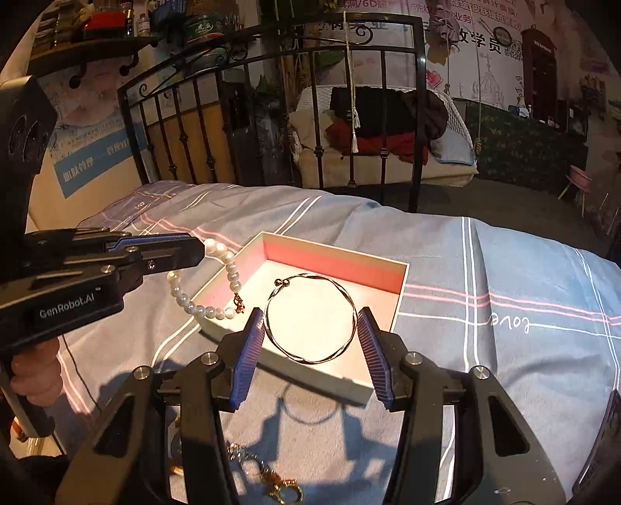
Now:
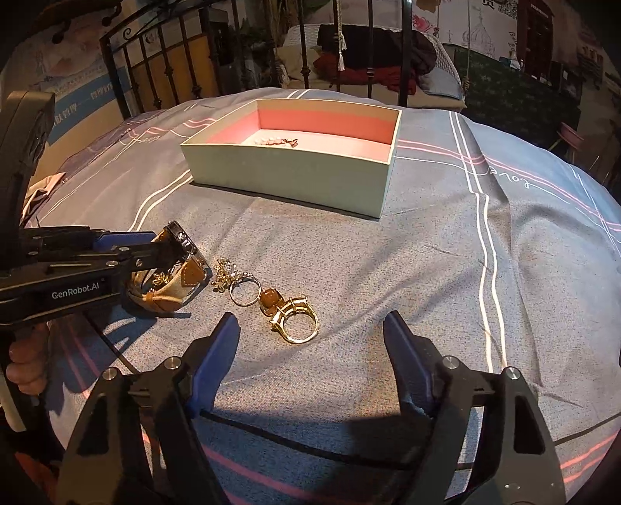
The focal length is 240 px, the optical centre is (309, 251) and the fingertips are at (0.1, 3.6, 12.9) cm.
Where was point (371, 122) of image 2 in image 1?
[378, 272]
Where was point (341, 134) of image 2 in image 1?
[348, 279]
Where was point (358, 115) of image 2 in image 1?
[365, 265]
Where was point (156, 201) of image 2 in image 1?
[169, 350]
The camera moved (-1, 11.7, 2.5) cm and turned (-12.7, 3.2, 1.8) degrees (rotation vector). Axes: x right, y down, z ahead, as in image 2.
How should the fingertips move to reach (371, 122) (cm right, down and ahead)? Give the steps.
In image 1: (378, 272)
Lens distortion: too large to triangulate
Estimated depth ~ 25.2 cm
Right of the camera ~ 7.5 cm
Down from the camera ~ -15.5 cm
From the fingertips = (right, down, depth) - fingertips = (7.5, -15.5, 25.2) - (0.1, 3.6, 12.9) = (7.4, -19.1, 12.3) cm
Would the fingertips close on that exact spot? no
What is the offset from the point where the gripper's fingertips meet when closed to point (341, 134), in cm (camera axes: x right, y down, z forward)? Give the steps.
In image 1: (348, 279)
Lens distortion: too large to triangulate
Estimated depth ~ 27.9 cm
Right of the camera ~ 4.2 cm
Down from the camera ~ -15.0 cm
From the fingertips = (right, down, depth) - fingertips = (4.2, -15.0, 27.9) - (0.1, 3.6, 12.9) = (4.1, -18.6, 15.0) cm
Would the fingertips close on that exact spot? no
